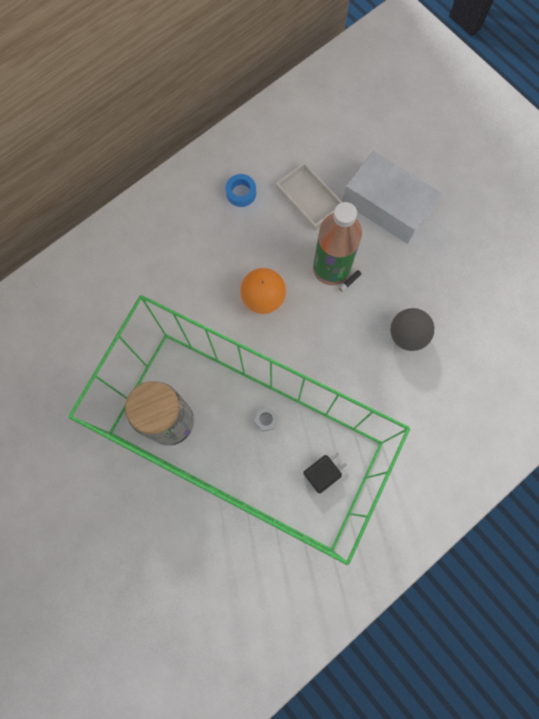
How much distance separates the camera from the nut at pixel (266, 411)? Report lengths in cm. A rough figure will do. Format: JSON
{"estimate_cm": 89}

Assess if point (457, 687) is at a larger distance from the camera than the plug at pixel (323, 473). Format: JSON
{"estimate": true}

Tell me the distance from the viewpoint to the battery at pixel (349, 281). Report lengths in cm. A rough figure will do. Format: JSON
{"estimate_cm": 94}

